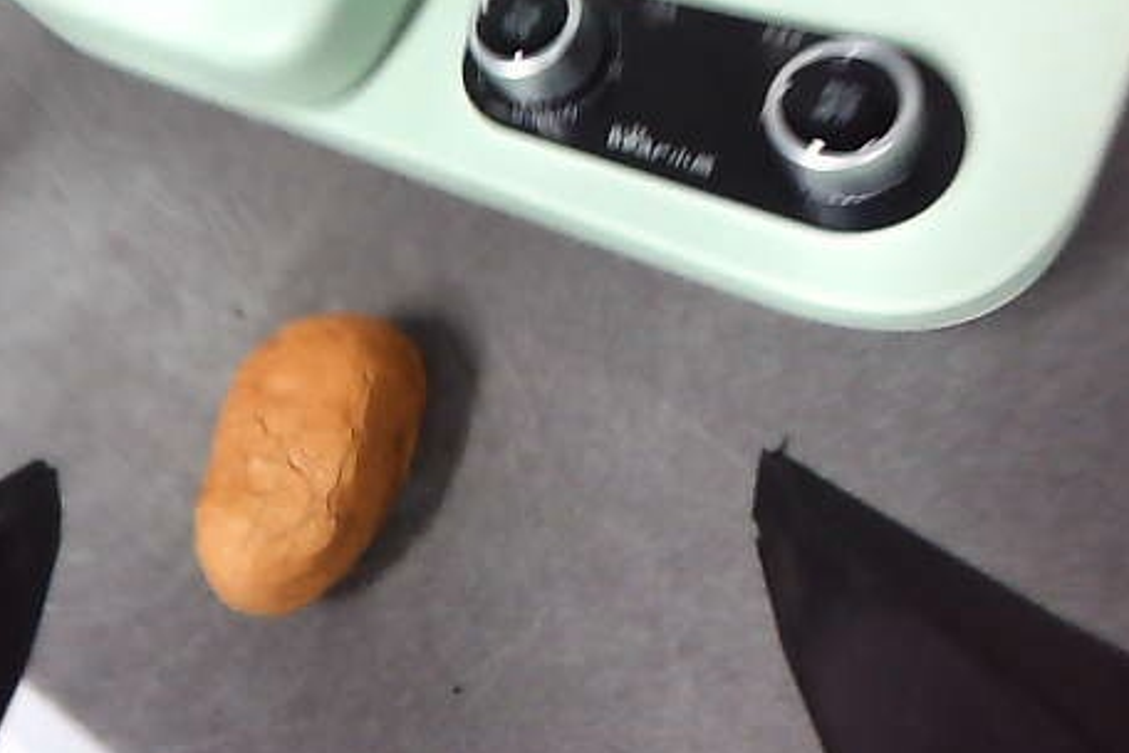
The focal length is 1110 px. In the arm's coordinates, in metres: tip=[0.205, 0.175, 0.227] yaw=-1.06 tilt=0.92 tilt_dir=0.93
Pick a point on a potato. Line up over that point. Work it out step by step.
Potato: pixel (313, 459)
Spot straight below the gripper: (783, 649)
Offset right in the picture ≈ -0.112 m
Offset up in the picture ≈ 0.049 m
Picture right, in the arm's axes = (cos(yaw), sin(yaw)) = (cos(-1.06), sin(-1.06)) = (0.489, -0.872)
Picture up, in the arm's axes = (-sin(yaw), cos(yaw)) = (0.872, 0.489)
Move = offset right × picture right + offset up × picture up = -0.112 × (0.489, -0.872) + 0.049 × (0.872, 0.489) = (-0.012, 0.122) m
Goal = tip + move = (0.205, 0.175) + (-0.012, 0.122) = (0.193, 0.297) m
Length of the move = √((-0.012)² + 0.122²) = 0.123 m
Lined up already (within 0.02 m)? 0.123 ≥ 0.02, so no
